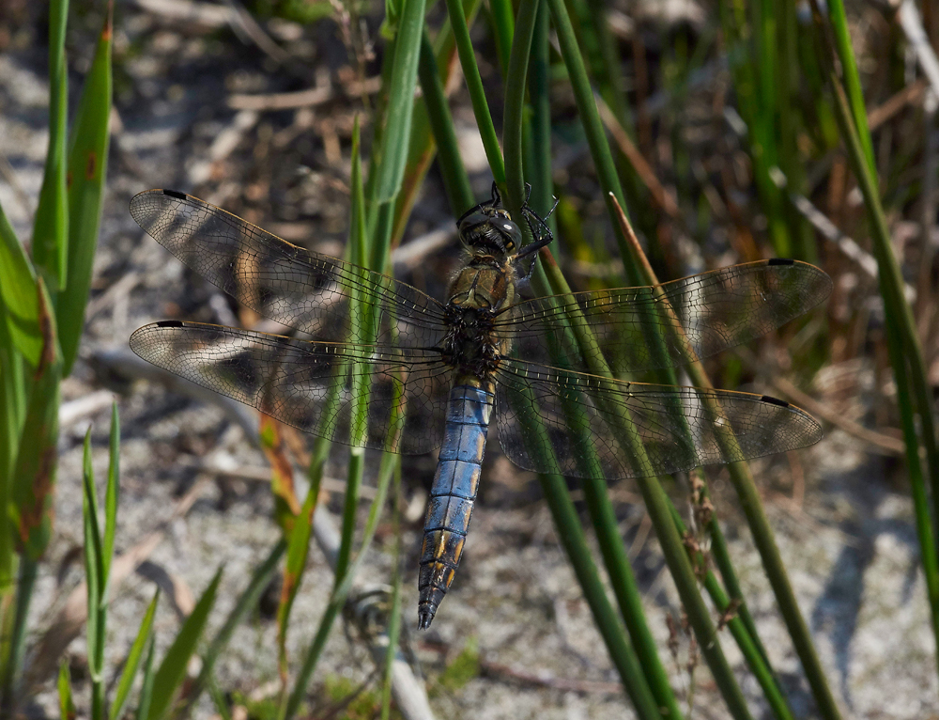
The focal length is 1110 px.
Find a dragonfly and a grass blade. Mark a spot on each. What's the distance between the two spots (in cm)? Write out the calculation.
Dragonfly: pixel (477, 358), depth ~ 13.2 cm
Grass blade: pixel (86, 193), depth ~ 12.8 cm
Offset in the image plane ~ 4.9 cm
Depth offset = 13.2 - 12.8 = 0.4 cm
Straight-line distance = sqrt(offset in the image plane**2 + depth offset**2) = sqrt(4.9**2 + 0.4**2) = 4.9 cm
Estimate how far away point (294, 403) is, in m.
0.131
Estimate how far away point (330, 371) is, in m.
0.130
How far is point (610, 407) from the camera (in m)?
0.123
